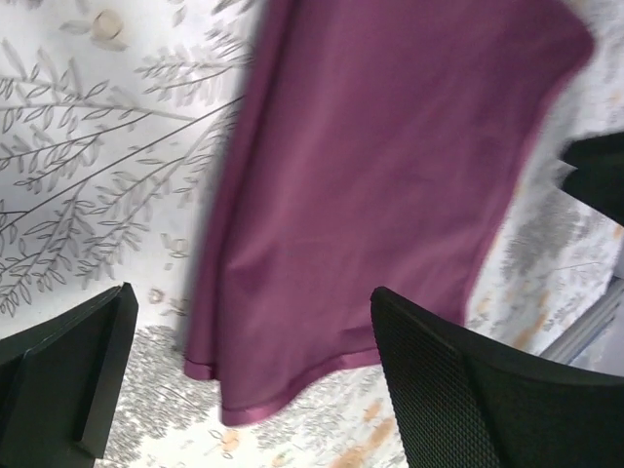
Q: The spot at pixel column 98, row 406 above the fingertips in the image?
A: no
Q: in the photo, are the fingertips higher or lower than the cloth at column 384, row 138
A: lower
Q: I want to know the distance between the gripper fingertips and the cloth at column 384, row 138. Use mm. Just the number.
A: 120
